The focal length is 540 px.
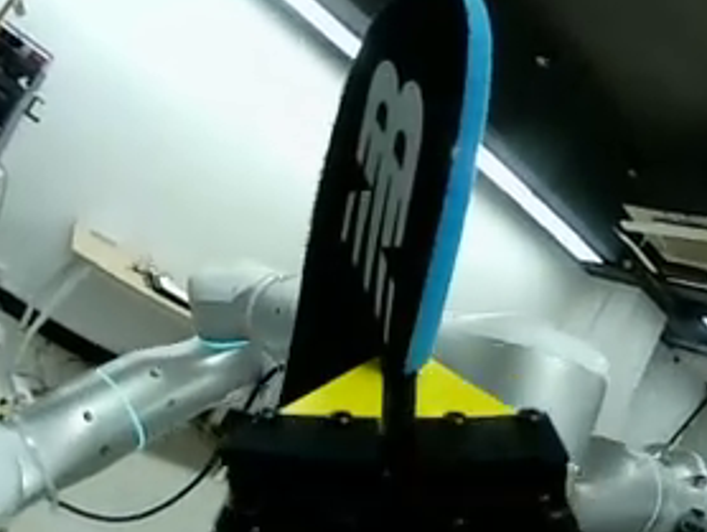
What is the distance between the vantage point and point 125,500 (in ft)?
6.523

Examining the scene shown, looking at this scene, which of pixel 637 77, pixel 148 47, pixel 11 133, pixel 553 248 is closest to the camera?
pixel 11 133

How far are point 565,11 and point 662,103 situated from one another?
0.929m

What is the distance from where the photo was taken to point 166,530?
1960 mm

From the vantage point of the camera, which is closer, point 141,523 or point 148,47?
point 141,523

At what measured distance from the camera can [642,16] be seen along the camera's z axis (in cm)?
241.5

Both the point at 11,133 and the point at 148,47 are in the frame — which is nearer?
the point at 11,133

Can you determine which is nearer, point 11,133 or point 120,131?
point 11,133

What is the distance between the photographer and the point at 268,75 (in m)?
3.040

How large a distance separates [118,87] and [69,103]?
29.6cm

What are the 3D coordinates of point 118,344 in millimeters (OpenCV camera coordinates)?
(-1438, 528, 3060)

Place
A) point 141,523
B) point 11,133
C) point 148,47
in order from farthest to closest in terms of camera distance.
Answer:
point 148,47 → point 11,133 → point 141,523

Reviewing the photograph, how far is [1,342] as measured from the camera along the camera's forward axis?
240.6 centimetres

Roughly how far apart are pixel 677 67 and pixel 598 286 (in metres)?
2.663

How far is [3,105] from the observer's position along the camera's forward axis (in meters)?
2.114

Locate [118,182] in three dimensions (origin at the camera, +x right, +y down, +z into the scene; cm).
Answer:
(-133.4, -42.7, 280.1)

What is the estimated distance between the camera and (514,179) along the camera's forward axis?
11.946 feet

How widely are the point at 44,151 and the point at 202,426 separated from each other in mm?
1891

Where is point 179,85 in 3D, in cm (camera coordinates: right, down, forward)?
(-101.3, -99.6, 282.8)

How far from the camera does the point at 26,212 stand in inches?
102.93

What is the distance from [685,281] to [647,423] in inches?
98.59

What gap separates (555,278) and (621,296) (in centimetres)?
92.7

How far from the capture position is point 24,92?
2172 mm
